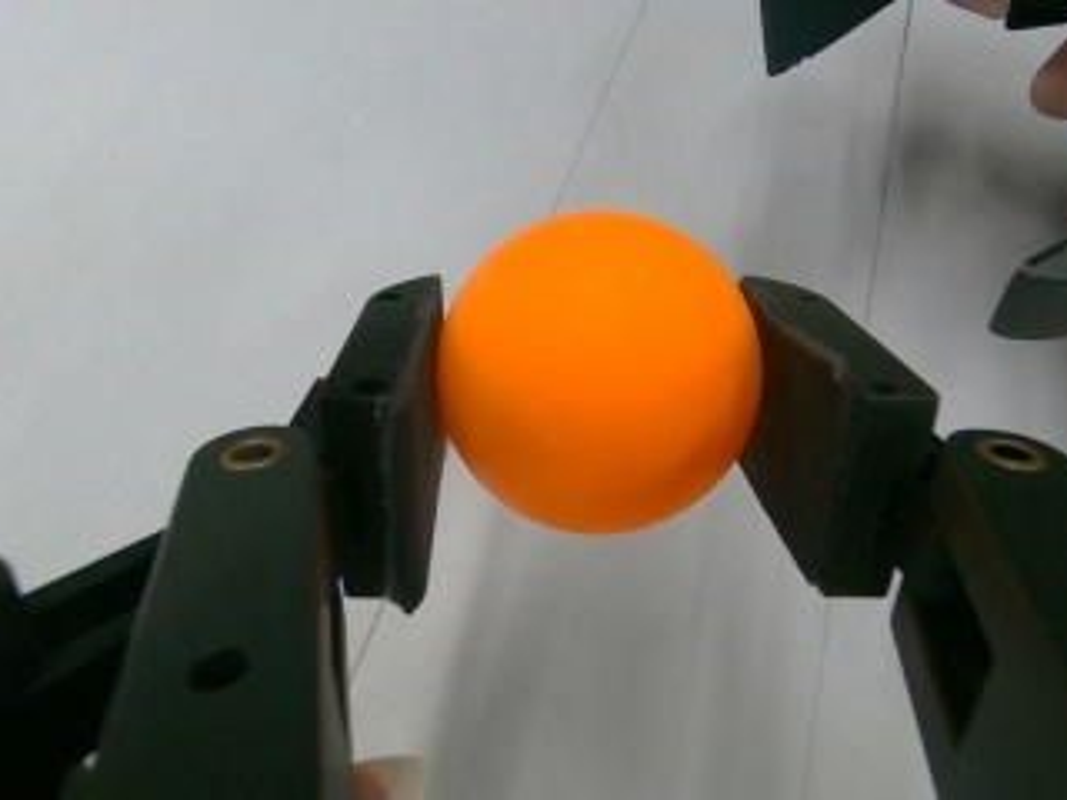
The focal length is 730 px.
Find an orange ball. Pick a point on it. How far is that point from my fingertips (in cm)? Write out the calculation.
Where the fingertips would meet: pixel (575, 369), depth: about 10.8 cm
Orange ball: pixel (598, 341), depth: about 7.0 cm
Forward = object depth - fingertip depth = 7.0 - 10.8 = -3.8 cm
Right of the fingertips: about 0.1 cm
Down from the fingertips: about -0.1 cm
Straight-line distance = sqrt(forward^2 + right^2 + down^2) = sqrt((-3.8)^2 + 0.1^2 + (-0.1)^2) = 3.8 cm
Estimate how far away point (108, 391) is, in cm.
16.2
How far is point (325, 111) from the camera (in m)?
0.211
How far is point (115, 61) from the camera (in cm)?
20.9
